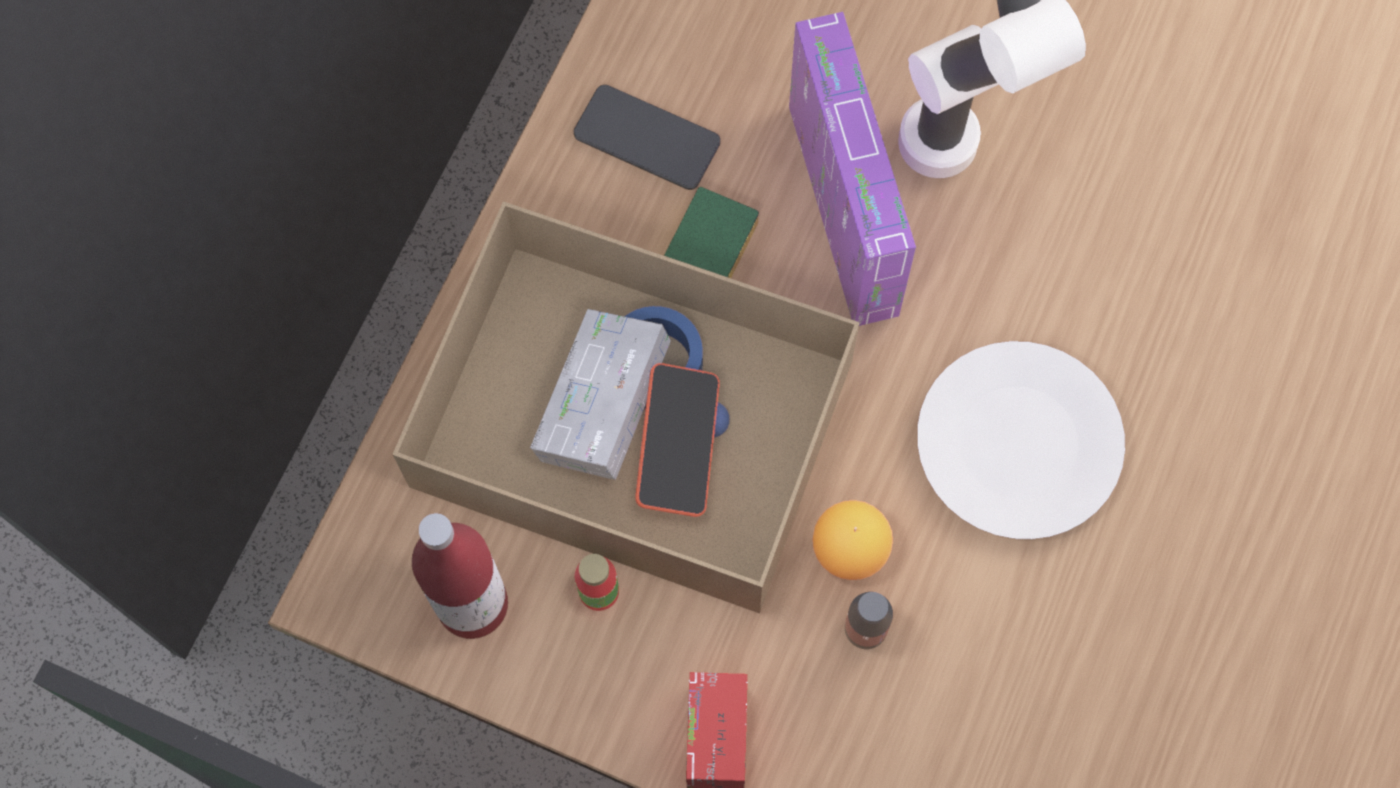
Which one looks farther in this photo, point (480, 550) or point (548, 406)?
point (548, 406)

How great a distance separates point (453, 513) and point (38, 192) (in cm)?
53.9

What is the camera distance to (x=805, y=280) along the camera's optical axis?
2.254 metres

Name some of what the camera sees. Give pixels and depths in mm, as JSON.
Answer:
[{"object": "phone", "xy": [677, 440], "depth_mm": 2106}, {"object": "box", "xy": [716, 730], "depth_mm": 2022}]

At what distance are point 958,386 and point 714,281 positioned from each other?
0.294 m

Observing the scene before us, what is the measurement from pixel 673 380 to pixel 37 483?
2.315ft

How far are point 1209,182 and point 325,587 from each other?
107.7 centimetres

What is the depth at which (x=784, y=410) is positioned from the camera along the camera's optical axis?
2202 millimetres

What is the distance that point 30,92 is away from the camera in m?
1.863

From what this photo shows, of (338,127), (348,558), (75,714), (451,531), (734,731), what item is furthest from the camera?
(75,714)

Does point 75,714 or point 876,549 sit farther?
point 75,714

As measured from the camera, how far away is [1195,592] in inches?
84.13

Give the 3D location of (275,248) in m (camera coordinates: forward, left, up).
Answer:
(2.597, 0.543, 0.186)

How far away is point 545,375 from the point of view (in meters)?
2.217

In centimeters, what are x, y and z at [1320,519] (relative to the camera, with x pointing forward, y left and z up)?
(216.2, -66.1, -13.4)

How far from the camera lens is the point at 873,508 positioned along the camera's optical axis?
2.107 meters

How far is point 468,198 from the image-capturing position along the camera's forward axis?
3.125m

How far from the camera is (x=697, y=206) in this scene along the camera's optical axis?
225.0 centimetres
